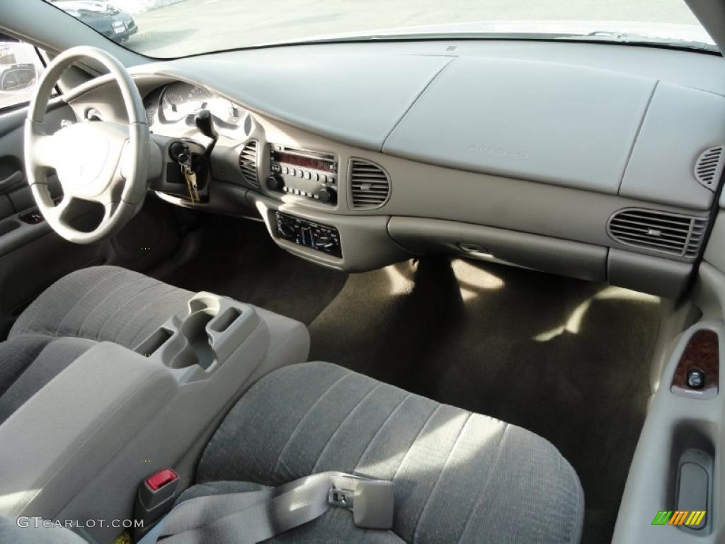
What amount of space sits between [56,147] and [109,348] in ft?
2.79

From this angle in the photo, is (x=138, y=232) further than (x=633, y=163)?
Yes

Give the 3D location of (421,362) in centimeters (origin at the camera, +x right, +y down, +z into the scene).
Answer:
(20, 30, 221)

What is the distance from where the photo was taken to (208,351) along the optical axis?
4.72 ft

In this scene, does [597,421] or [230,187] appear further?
[230,187]

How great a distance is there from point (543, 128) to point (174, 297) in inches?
39.6

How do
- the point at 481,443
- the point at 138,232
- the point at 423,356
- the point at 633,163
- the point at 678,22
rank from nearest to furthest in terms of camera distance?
the point at 481,443, the point at 633,163, the point at 678,22, the point at 423,356, the point at 138,232

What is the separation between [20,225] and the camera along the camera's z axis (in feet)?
7.48

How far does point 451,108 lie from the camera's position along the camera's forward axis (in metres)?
1.70

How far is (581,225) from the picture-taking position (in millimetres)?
1565

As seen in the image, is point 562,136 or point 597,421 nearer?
point 562,136

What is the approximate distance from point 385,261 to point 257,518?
44.0 inches

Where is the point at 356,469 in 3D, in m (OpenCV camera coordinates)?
(-0.01, 0.35, 1.19)

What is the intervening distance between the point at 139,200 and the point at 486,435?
3.47 ft

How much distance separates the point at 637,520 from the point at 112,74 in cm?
156

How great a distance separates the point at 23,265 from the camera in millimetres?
2281

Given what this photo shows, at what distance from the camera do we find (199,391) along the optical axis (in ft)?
4.29

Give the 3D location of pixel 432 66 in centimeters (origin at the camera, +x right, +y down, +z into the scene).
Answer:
(20, -58, 188)

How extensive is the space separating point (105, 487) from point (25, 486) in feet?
0.45

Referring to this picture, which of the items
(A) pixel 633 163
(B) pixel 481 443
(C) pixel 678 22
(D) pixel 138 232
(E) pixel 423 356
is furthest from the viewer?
(D) pixel 138 232

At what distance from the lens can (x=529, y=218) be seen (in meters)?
1.63

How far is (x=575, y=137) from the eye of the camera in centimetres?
151

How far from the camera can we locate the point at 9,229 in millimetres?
2262
